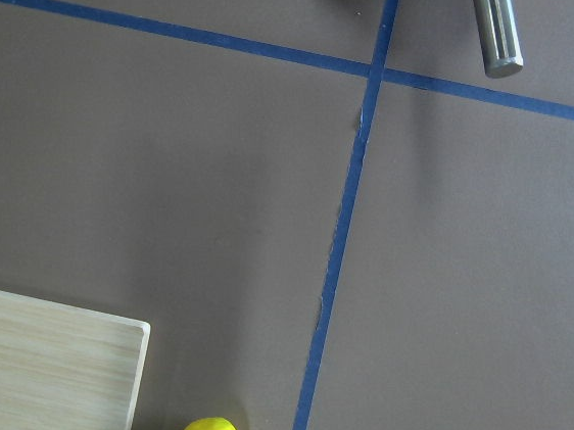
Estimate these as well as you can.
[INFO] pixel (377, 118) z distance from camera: 36.6 centimeters.
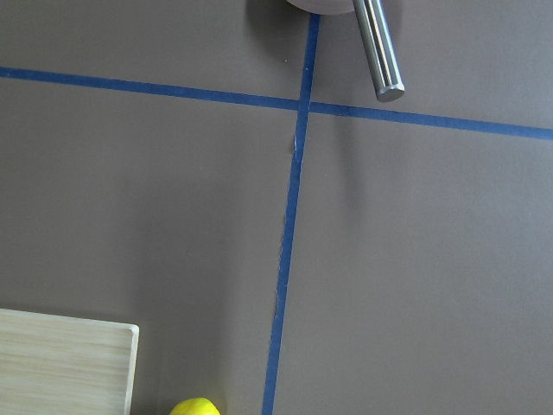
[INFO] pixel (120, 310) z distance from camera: 38.0 centimeters.
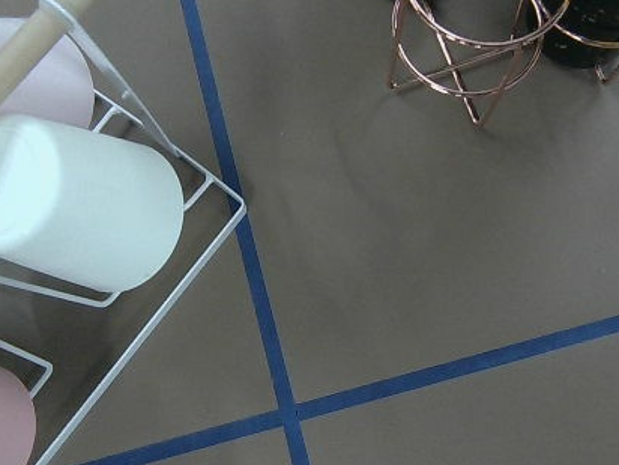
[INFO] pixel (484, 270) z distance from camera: 42.6 centimeters.
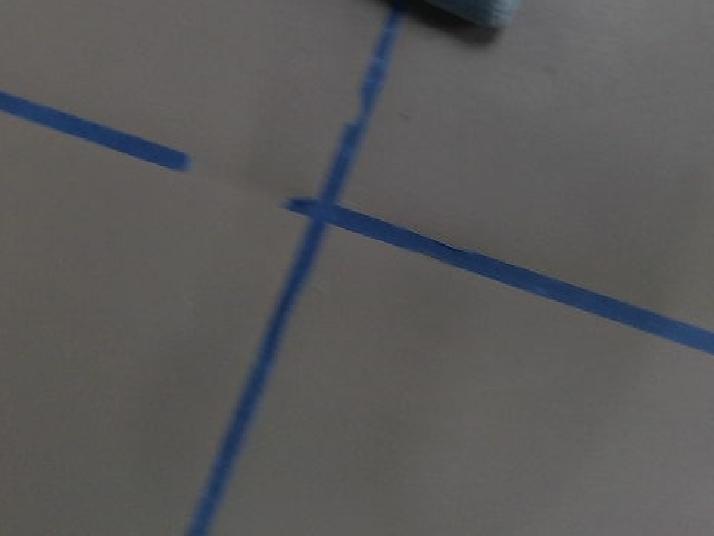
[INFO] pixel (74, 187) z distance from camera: 34.7 centimeters.
